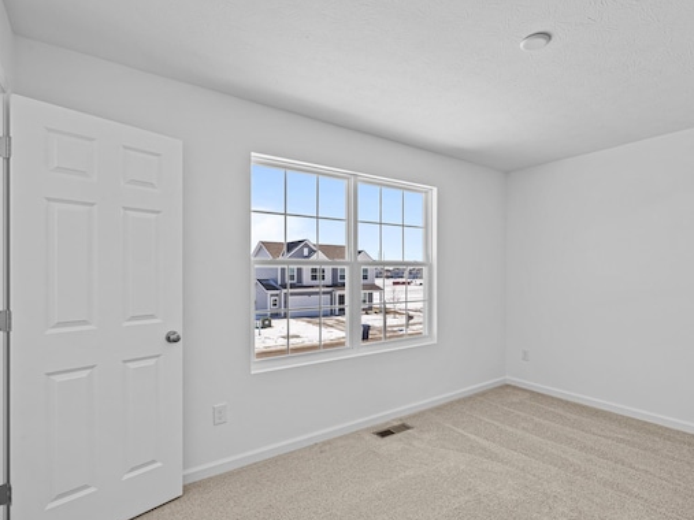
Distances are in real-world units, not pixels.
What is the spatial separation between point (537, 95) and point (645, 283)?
2047 mm

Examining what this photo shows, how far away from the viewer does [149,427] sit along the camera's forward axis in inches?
90.7

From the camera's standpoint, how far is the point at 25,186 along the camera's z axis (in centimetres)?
197

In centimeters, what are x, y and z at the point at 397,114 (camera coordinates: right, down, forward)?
(39, -109, 307)

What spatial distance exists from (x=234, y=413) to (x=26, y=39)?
7.81ft

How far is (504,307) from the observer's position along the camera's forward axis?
4619 millimetres

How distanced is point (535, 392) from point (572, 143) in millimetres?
2564

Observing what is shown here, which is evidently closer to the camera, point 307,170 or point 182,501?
point 182,501

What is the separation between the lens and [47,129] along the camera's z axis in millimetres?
2034

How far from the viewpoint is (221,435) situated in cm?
274

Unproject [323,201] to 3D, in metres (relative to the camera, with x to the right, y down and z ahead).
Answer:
(-0.18, -0.47, 3.35)

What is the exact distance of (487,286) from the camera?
4448 millimetres

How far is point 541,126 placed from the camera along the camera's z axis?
10.6ft

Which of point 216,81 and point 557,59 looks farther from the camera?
point 216,81

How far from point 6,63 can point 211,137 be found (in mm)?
1007

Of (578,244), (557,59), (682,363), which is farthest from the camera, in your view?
(578,244)

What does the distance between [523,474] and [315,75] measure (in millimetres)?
2826

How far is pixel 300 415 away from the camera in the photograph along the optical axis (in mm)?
3077

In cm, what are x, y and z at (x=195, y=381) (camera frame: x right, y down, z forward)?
(-95, 77, 265)

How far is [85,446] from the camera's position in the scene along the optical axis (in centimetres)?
210

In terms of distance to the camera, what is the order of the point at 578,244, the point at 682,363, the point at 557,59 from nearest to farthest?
the point at 557,59 → the point at 682,363 → the point at 578,244

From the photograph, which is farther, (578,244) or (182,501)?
(578,244)

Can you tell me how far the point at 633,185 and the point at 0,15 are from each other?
439 cm
